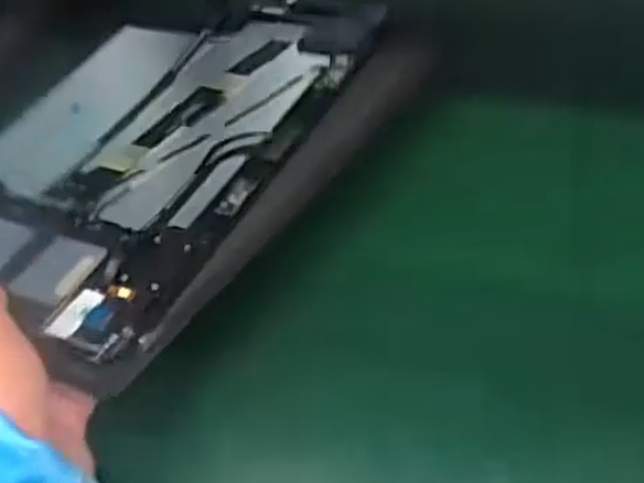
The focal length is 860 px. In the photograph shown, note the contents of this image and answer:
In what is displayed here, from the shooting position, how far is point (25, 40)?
463 mm

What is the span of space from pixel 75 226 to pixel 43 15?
0.172m

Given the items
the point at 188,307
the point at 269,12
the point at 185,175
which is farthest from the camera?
the point at 269,12

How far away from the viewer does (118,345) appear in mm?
301

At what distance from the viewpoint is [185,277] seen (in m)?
0.325

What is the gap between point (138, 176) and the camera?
374 millimetres

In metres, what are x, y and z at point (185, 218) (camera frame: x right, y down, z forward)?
(-0.055, -0.009, 0.346)

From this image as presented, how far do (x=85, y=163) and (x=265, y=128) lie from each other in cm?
8.2

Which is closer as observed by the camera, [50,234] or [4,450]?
[4,450]

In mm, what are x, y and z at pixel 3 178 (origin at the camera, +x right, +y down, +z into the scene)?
(-142, -28, 385)

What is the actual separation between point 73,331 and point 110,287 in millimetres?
23

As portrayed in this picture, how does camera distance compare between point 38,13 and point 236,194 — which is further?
point 38,13

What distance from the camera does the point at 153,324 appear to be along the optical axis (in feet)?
1.011

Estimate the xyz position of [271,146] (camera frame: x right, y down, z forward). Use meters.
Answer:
(-0.022, -0.041, 0.371)

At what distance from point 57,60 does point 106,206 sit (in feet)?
0.443

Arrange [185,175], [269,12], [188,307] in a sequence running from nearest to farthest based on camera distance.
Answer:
[188,307] → [185,175] → [269,12]

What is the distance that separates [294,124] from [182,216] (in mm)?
69

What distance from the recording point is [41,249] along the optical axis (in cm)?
34.8

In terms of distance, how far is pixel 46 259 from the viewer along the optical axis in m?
0.342

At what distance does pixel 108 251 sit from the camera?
0.339 m

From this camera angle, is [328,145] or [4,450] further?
[328,145]

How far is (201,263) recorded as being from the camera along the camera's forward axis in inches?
13.02

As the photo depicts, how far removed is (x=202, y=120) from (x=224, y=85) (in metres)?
0.026
